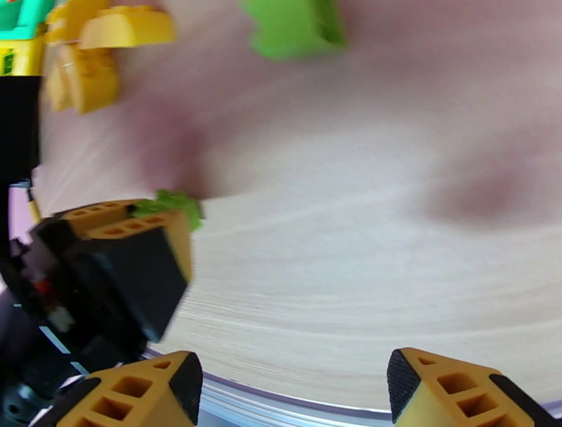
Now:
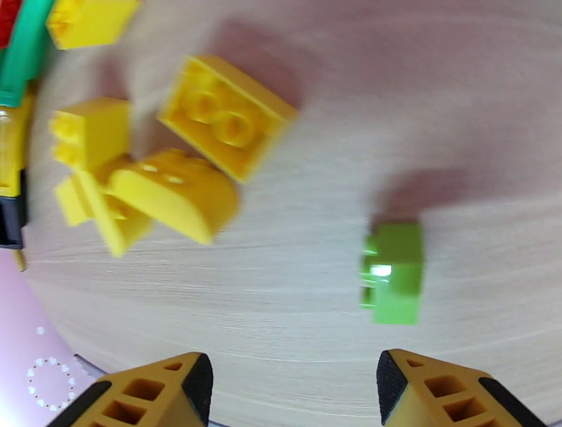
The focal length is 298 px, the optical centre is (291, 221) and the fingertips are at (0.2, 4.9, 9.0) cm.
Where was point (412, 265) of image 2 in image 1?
out of view
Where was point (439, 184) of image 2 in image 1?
out of view
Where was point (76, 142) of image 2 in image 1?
[61, 24]
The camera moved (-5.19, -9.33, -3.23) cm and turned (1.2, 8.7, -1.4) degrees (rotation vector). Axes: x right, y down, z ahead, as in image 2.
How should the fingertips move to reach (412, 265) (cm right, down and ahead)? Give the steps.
Same point in image 1: out of view, so can't triangulate
Estimated depth ≈ 9.7 cm
Right of the camera ≈ 4.3 cm
Down from the camera ≈ 1.5 cm
From the fingertips = (right, down, depth) − fingertips = (4.3, 1.5, 9.7) − (0.2, 4.9, 9.0) = (4.1, -3.4, 0.7) cm
Between the fingers? no
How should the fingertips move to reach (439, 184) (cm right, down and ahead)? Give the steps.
Same point in image 1: out of view, so can't triangulate
Estimated depth ≈ 11.0 cm
Right of the camera ≈ 6.1 cm
Down from the camera ≈ -1.5 cm
From the fingertips = (right, down, depth) − fingertips = (6.1, -1.5, 11.0) − (0.2, 4.9, 9.0) = (5.9, -6.4, 2.0) cm
Between the fingers? no
